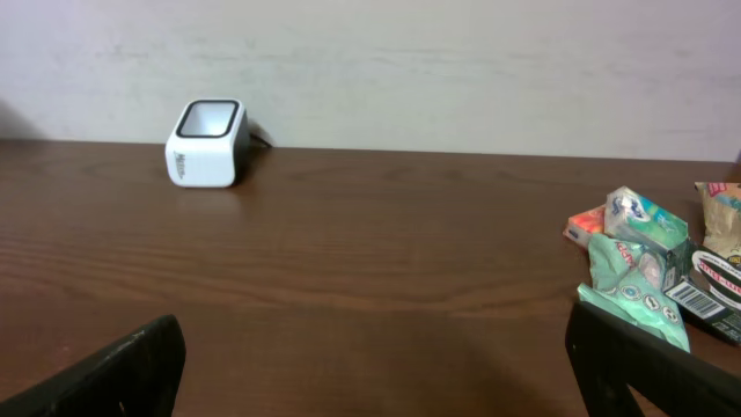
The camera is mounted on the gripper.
<question>Moving forward 4 inches along where it's aimed, does the hand stay short of the teal packet seen at <629, 268>? Answer yes or no.</question>
<answer>yes</answer>
<question>my fingertips and the black-and-white barcode label seen at <686, 294>: how far apart in inches?</question>
<answer>12.1 inches</answer>
<question>How far away along the pointing direction is the white barcode scanner seen at <206, 145> from the gripper fingertips in inches?</question>
<answer>15.1 inches</answer>
<question>To center the gripper on the teal packet seen at <629, 268>, go left or right?</question>
<answer>right</answer>
